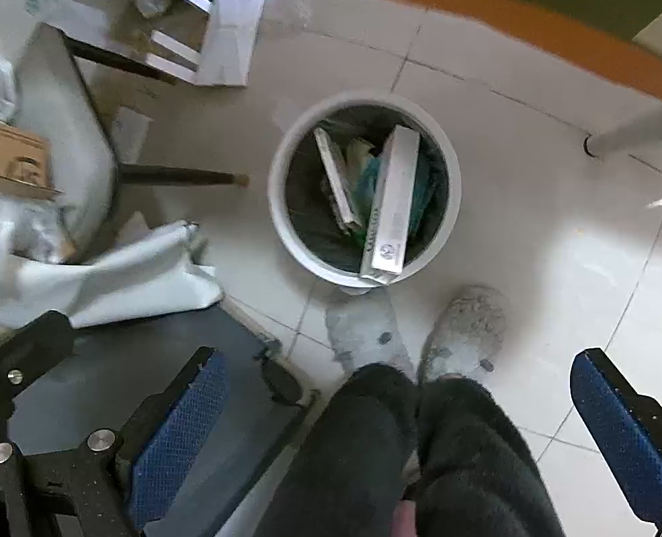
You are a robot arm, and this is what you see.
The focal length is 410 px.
How far into the scene is the bin at (x=365, y=186), counting from the camera in centimetres? A rough figure will do. Answer: 58 cm
How far does the long white box at (x=394, y=207) lie from the point of view of this shot in centimetres? A rough figure will do. Answer: 49 cm
Where along the depth axis is the spot at (x=447, y=202), counting from the camera in centimetres? A rough figure will do. Answer: 49 cm
